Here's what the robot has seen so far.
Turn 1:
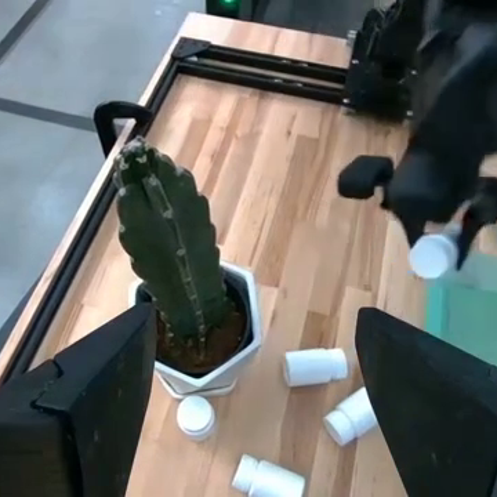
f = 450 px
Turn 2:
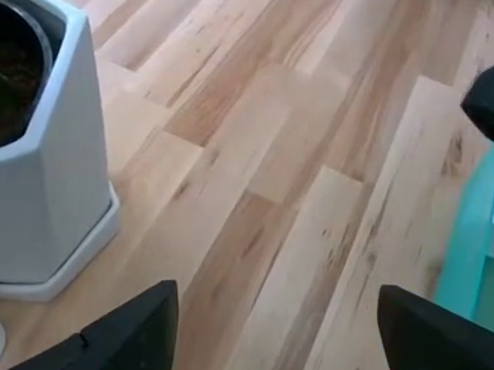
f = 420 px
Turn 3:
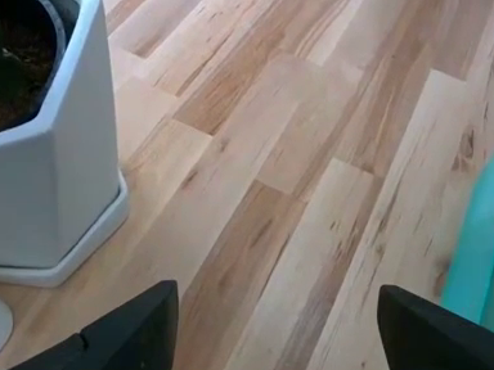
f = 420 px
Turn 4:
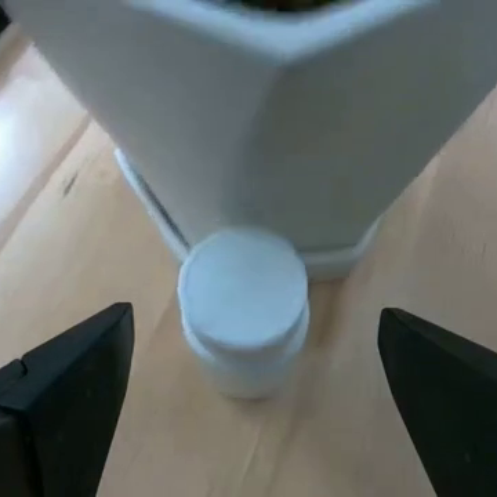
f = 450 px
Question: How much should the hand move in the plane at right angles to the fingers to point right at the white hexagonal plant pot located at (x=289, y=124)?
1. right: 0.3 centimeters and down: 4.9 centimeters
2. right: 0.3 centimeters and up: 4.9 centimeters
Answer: 2. right: 0.3 centimeters and up: 4.9 centimeters

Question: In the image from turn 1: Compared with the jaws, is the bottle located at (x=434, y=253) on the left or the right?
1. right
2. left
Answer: 1. right

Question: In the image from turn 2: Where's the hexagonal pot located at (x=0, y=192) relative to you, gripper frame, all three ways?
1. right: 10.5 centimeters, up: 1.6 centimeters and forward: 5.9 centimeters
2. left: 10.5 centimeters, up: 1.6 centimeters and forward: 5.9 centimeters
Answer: 2. left: 10.5 centimeters, up: 1.6 centimeters and forward: 5.9 centimeters

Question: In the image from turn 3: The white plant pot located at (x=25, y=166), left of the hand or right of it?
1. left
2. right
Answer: 1. left

